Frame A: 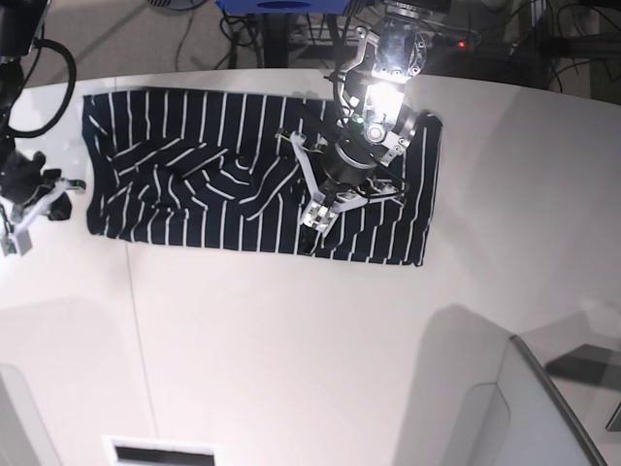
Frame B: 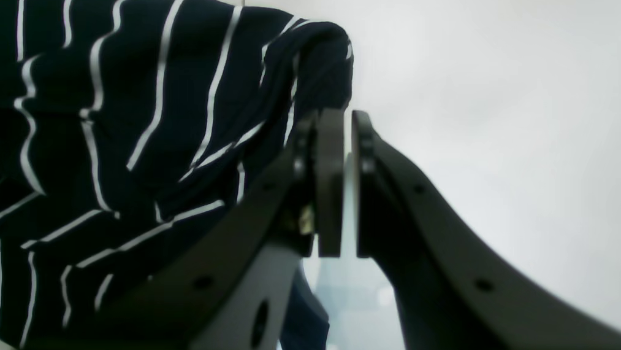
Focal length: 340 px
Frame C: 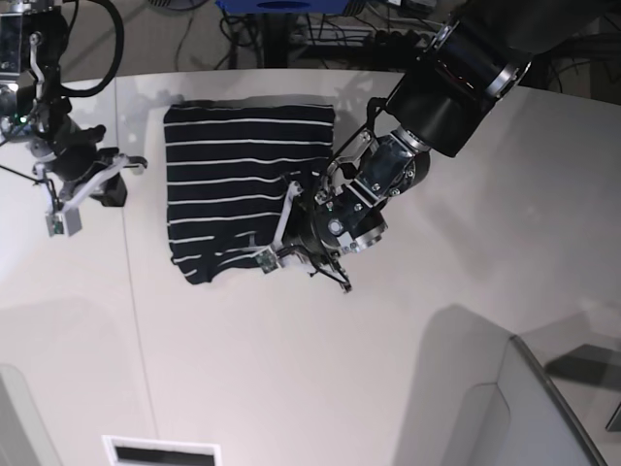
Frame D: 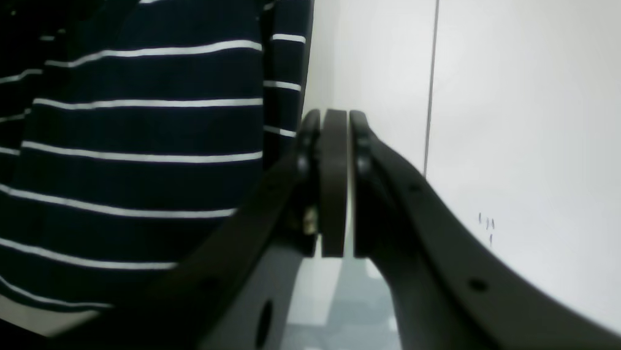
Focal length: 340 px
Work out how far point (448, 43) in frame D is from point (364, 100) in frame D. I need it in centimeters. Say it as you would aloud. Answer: Five centimetres.
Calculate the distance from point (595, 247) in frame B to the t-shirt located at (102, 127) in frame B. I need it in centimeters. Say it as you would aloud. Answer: Twenty-six centimetres.
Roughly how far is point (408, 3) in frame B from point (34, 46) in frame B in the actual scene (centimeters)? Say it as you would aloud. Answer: Twenty centimetres.
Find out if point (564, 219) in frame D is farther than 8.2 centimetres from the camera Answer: Yes.
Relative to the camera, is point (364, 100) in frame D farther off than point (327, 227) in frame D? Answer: Yes.
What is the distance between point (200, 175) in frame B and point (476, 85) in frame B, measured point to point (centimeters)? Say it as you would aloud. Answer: Fourteen centimetres.
